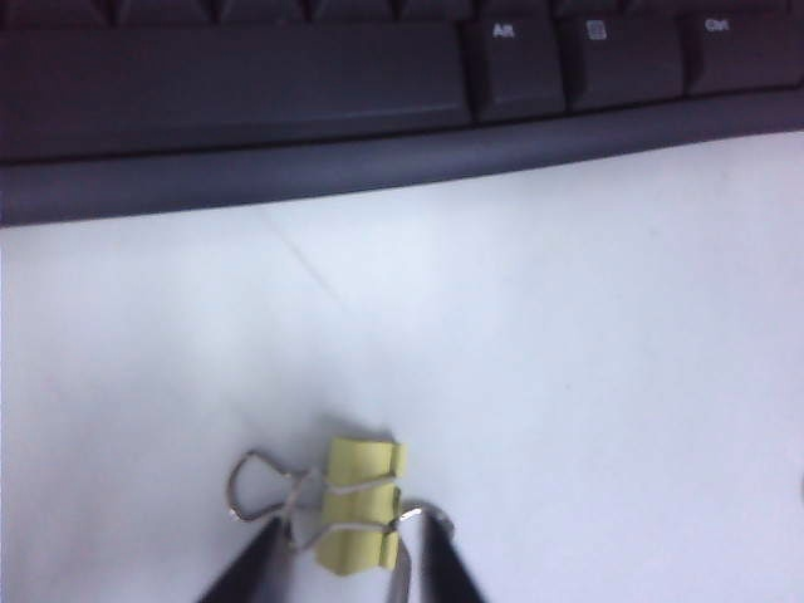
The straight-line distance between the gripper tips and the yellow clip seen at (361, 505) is 2.3 centimeters.
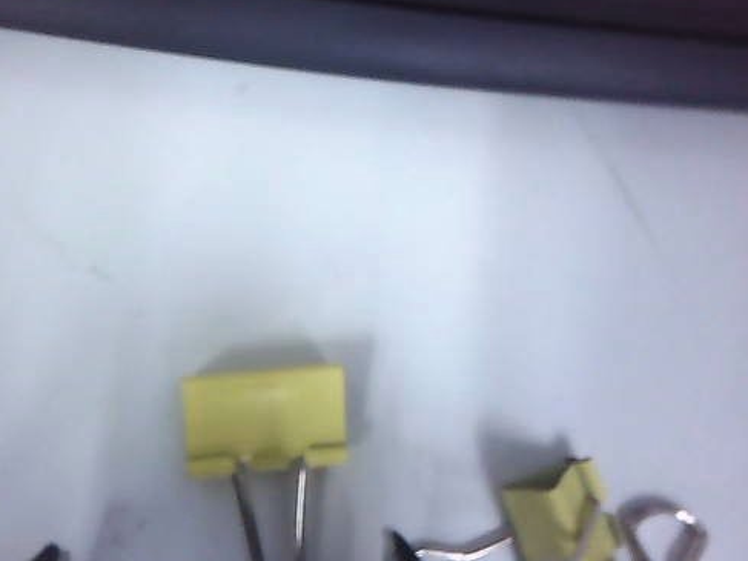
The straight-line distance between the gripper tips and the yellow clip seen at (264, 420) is 2.0 centimeters.
